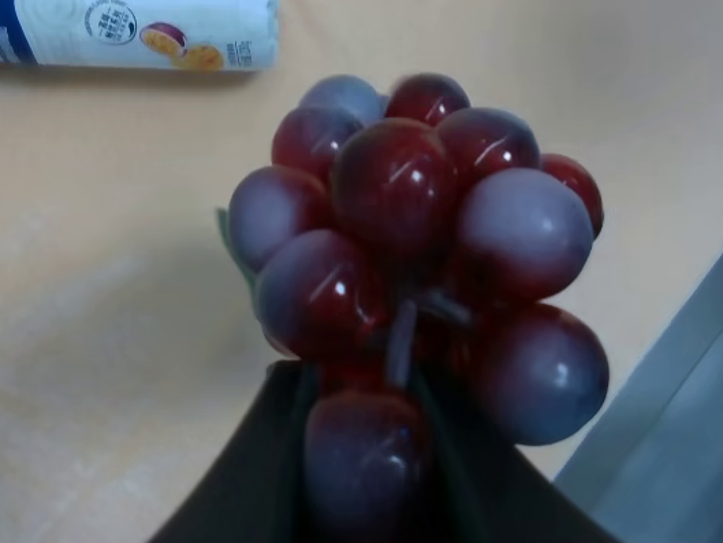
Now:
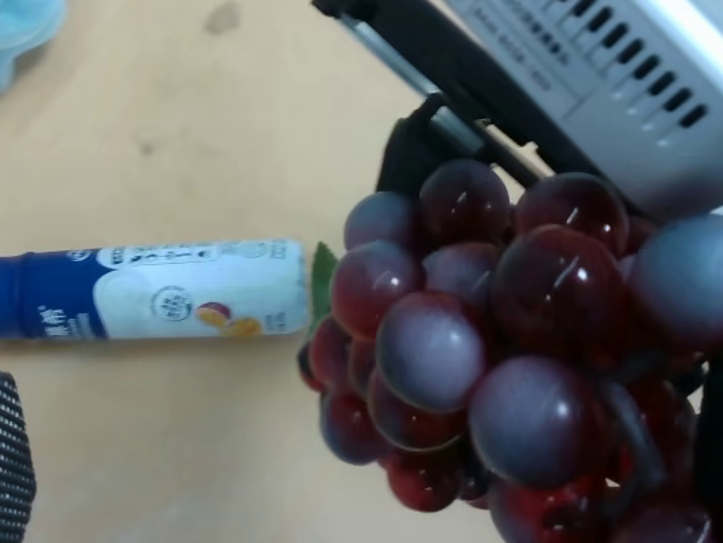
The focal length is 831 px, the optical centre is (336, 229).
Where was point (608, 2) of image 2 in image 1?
out of view
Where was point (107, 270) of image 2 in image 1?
out of view
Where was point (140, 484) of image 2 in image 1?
[81, 234]
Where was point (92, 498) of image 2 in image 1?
[26, 246]
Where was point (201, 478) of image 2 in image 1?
[151, 230]
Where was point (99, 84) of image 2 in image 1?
out of view
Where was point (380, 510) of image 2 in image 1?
hidden
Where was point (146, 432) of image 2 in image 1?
[88, 178]
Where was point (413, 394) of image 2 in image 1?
moved
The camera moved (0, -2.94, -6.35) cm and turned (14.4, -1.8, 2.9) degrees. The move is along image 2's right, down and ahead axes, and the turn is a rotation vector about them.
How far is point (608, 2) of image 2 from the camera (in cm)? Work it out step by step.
Same point in image 1: out of view, so can't triangulate
Depth: about 11.3 cm
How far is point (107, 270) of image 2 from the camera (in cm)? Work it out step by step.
Same point in image 1: out of view, so can't triangulate
Depth: about 42.2 cm
